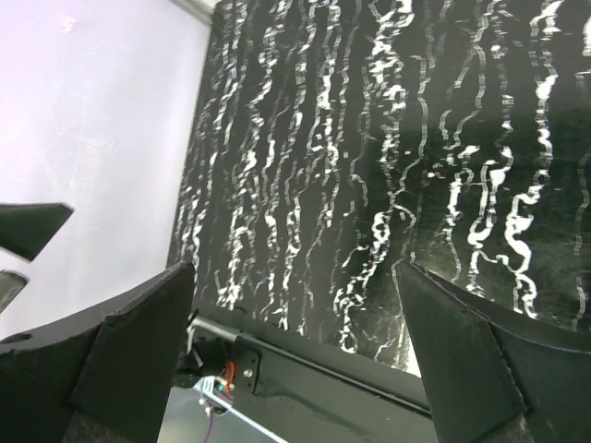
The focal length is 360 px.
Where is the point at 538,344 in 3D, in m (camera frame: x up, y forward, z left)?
(-0.023, 0.068, -0.046)

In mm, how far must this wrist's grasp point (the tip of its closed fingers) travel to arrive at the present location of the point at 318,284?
421

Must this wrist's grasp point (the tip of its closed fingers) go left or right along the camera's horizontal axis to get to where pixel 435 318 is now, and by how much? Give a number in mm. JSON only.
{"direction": "right", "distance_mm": 44}

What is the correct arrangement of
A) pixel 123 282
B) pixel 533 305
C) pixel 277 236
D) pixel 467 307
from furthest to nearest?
pixel 123 282
pixel 277 236
pixel 533 305
pixel 467 307

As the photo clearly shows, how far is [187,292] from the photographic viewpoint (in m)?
0.14

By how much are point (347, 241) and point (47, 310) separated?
62.6cm

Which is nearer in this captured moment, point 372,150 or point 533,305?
point 533,305

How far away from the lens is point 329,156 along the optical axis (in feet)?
1.93

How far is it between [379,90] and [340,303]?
32.4 cm

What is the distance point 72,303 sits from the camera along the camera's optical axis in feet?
2.47

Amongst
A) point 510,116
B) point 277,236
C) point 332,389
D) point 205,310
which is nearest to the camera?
point 510,116

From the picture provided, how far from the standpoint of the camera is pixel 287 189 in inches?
24.98

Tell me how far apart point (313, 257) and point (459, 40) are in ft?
1.21

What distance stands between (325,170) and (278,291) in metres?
0.22

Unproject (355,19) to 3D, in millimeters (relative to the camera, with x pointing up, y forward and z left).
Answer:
(342, 596, -93)

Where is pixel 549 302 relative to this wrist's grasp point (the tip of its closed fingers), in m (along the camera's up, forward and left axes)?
(-0.061, 0.223, -0.263)

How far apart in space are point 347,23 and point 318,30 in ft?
0.21

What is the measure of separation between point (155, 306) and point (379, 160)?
462 mm

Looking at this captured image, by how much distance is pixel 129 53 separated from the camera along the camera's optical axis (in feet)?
2.60

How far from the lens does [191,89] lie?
91.0 centimetres

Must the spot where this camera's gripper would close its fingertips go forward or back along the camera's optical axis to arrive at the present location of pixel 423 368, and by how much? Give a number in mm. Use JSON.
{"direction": "back", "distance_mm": 26}

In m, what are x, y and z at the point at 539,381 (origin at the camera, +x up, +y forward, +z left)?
(-0.028, 0.064, -0.043)

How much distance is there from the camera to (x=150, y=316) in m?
0.11

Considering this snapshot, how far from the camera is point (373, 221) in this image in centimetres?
51.8

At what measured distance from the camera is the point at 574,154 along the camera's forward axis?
37.8 cm

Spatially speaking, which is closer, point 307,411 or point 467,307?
point 467,307

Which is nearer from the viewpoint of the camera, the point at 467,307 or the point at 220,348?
the point at 467,307
